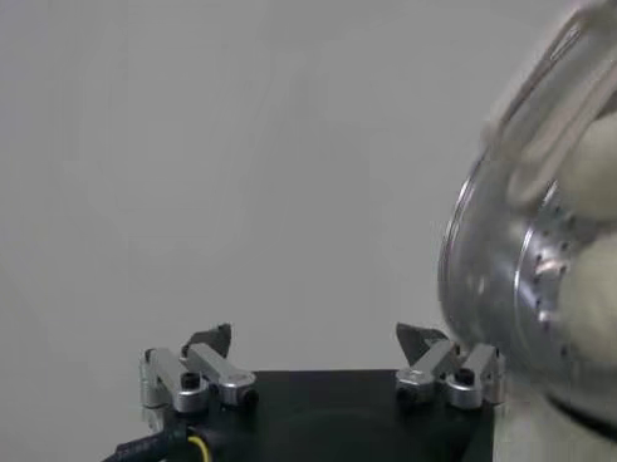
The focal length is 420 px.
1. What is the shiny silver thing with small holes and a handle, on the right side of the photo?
A metal steamer or colander
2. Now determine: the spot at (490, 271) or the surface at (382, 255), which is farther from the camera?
the surface at (382, 255)
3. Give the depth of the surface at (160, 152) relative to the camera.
around 23.3in
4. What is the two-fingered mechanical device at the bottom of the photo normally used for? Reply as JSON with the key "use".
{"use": "gripping and picking up objects"}
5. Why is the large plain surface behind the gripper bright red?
It isn't red; the surface is grey.
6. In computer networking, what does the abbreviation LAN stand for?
Local area network
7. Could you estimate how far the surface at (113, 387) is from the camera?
around 26.0in
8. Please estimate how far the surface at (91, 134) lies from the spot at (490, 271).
around 22.0in
